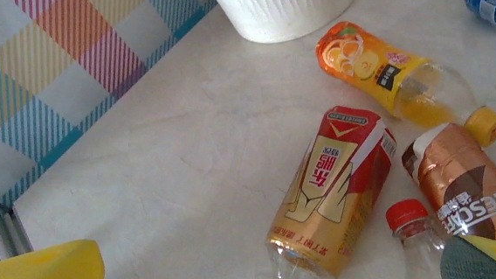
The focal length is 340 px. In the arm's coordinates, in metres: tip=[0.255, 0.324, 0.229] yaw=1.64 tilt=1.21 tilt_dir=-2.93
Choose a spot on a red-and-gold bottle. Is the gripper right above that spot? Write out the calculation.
Red-and-gold bottle: at (336, 191)
Where the gripper would land: below the image
Error right in the image: about -0.002 m
Error up in the image: about 0.105 m
Image right, in the arm's axes = (cos(yaw), sin(yaw)) = (cos(1.64), sin(1.64)) = (-0.069, 0.998)
Image up, in the arm's axes = (-sin(yaw), cos(yaw)) = (-0.998, -0.069)
Move = error right * image right + error up * image up = -0.002 * (-0.069, 0.998) + 0.105 * (-0.998, -0.069) = (-0.105, -0.009) m
Goal = tip + move = (0.255, 0.324) + (-0.105, -0.009) = (0.150, 0.315) m
Distance to move = sqrt((-0.105)^2 + (-0.009)^2) = 0.105 m
Lined up (within 0.02 m)? 0.105 >= 0.02, so no
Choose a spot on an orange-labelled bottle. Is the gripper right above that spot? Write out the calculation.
Orange-labelled bottle: at (380, 68)
Where the gripper would land: below the image
Error right in the image: about 0.059 m
Error up in the image: about 0.229 m
Image right, in the arm's axes = (cos(yaw), sin(yaw)) = (cos(1.64), sin(1.64)) = (-0.069, 0.998)
Image up, in the arm's axes = (-sin(yaw), cos(yaw)) = (-0.998, -0.069)
Move = error right * image right + error up * image up = 0.059 * (-0.069, 0.998) + 0.229 * (-0.998, -0.069) = (-0.233, 0.043) m
Goal = tip + move = (0.255, 0.324) + (-0.233, 0.043) = (0.022, 0.367) m
Distance to move = sqrt((-0.233)^2 + 0.043^2) = 0.237 m
Lined up (within 0.02 m)? 0.237 >= 0.02, so no
